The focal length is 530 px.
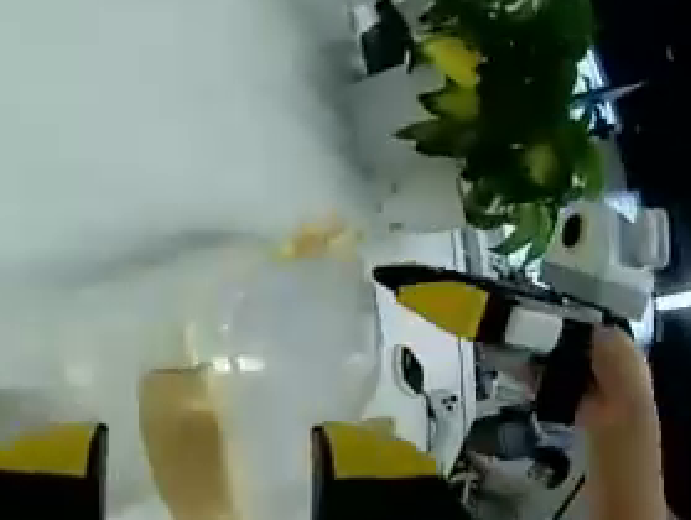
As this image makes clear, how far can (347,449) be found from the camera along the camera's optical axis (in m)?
0.107

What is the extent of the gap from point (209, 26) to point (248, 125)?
7.4cm

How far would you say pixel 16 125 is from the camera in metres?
0.160

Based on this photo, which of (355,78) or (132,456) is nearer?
(132,456)

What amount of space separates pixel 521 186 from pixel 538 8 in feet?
0.600

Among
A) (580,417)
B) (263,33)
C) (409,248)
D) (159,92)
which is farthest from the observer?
(409,248)

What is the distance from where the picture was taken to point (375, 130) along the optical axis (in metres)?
0.590

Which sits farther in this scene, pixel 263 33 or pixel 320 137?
pixel 320 137

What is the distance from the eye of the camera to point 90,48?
0.203m

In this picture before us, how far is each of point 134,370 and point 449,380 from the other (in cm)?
93.1

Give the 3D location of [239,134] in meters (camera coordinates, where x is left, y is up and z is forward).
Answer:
(0.069, 0.082, 0.332)

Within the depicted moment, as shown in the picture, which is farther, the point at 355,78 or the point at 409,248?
the point at 409,248

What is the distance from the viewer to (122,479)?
0.632 feet

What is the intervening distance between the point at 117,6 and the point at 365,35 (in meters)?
0.584

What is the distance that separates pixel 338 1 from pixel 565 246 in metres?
0.548

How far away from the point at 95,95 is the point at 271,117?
0.195 m

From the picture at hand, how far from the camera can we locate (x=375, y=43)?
72.2cm

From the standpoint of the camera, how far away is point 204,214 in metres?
0.280

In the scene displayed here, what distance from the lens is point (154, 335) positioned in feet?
0.743

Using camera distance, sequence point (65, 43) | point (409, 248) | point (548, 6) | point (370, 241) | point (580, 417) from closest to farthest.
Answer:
point (65, 43) → point (580, 417) → point (548, 6) → point (370, 241) → point (409, 248)

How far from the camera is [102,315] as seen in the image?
19.6 centimetres

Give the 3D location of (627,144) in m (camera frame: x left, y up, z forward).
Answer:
(-2.852, 0.972, 4.535)

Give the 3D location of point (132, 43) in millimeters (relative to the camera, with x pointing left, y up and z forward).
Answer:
(106, 111, 234)
